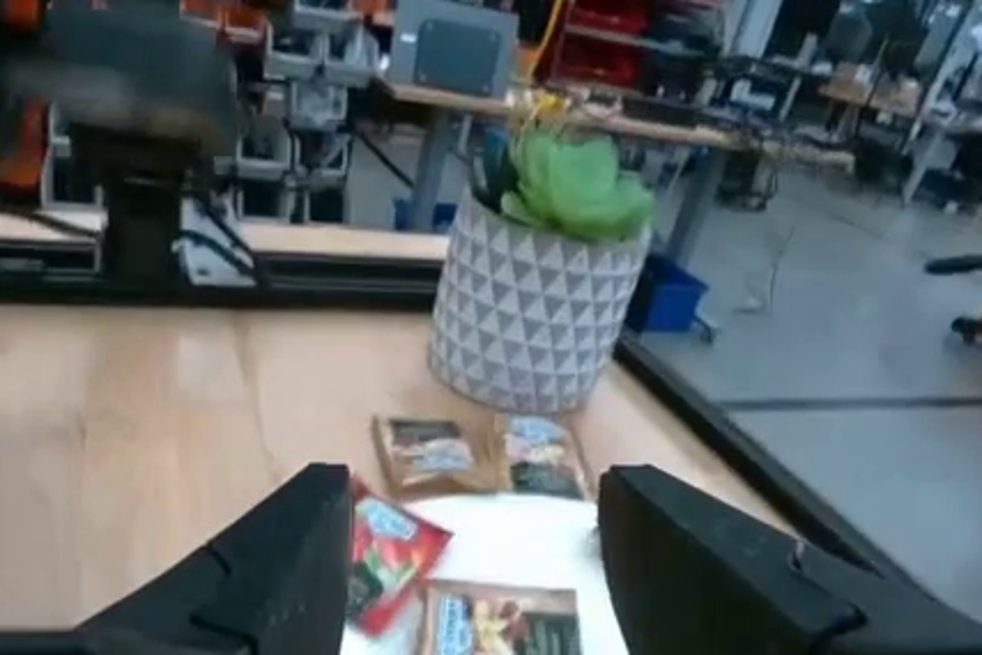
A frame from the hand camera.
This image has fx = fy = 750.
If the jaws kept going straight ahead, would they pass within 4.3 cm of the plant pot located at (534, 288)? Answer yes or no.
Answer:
No
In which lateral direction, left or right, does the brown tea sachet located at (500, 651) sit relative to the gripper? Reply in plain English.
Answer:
Should be right.
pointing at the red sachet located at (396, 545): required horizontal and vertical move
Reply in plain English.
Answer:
You'd go 1.3 cm left and 15.4 cm down.
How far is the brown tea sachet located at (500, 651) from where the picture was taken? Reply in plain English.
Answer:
It's 30.8 cm away.
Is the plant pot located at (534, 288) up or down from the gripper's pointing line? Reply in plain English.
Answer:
It's down in the gripper's frame.
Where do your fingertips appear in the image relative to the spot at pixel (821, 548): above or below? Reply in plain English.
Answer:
In the image, the fingertips are above the spot at pixel (821, 548).
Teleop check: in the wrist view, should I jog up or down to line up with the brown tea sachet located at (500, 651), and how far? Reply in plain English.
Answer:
Jog 16.8 cm down.
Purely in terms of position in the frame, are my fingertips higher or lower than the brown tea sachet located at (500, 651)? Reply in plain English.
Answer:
In the frame, the fingertips appear higher than the brown tea sachet located at (500, 651).
